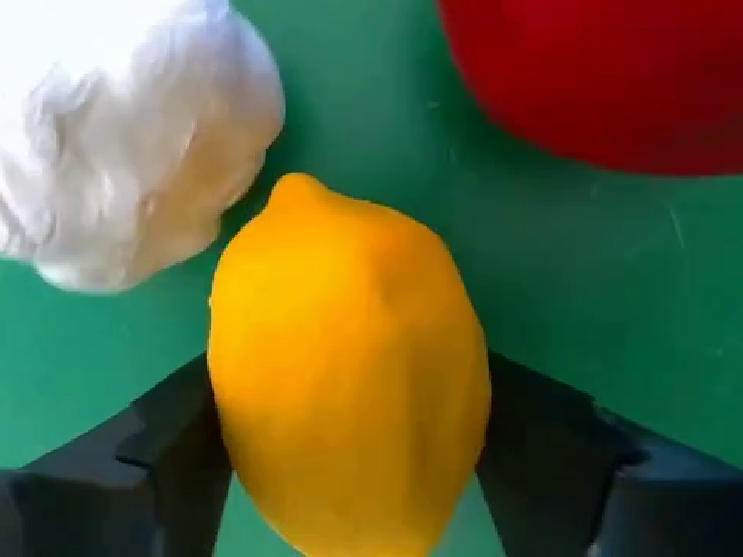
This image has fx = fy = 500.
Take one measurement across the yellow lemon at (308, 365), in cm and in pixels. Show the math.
Physical span ≈ 4.5 cm
Opposite edges: (209, 365), (486, 365)
Apparent span = 486 − 209 = 277 px
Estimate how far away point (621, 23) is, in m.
0.06
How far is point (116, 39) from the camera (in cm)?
6.9
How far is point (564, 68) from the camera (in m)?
0.06
